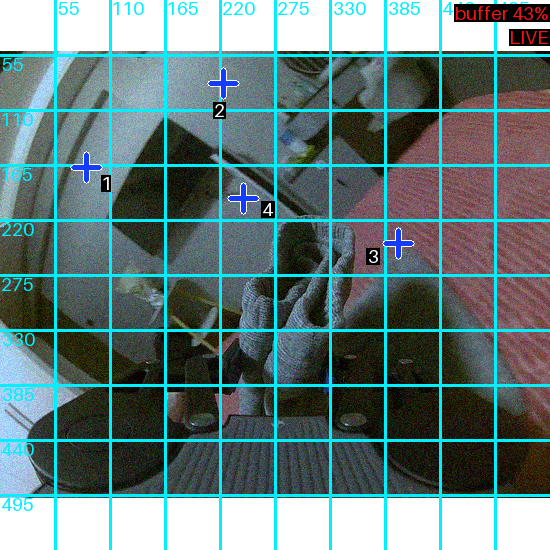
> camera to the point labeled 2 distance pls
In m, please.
1.38
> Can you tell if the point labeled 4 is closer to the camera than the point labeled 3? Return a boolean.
False
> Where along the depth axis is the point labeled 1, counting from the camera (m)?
1.60
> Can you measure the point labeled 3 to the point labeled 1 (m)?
2.44
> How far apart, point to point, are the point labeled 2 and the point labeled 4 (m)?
0.93
